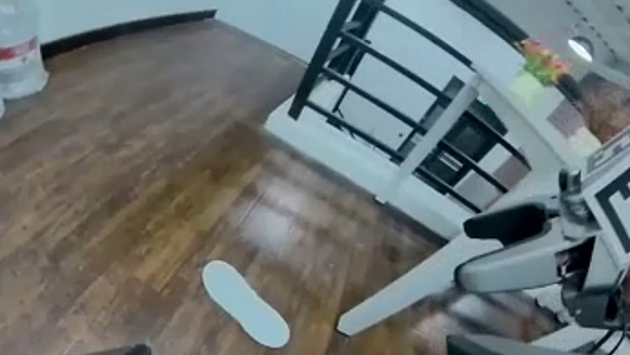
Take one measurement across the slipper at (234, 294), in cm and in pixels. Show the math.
Actual size ~ 35.5 cm
Endpoints: (205, 265), (285, 345)
Apparent size = sqrt((285 - 205)**2 + (345 - 265)**2) = 113 px
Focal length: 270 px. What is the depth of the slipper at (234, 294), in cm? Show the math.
Depth = focal length * actual size / apparent size = 270 * 35.5 / 113 = 84.8 cm
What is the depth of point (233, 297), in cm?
82.3
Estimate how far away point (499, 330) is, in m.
1.213
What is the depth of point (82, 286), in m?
0.651
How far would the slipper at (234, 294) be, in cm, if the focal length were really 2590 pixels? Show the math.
Depth = focal length * actual size / apparent size = 2590 * 35.5 / 113 = 813.7 cm
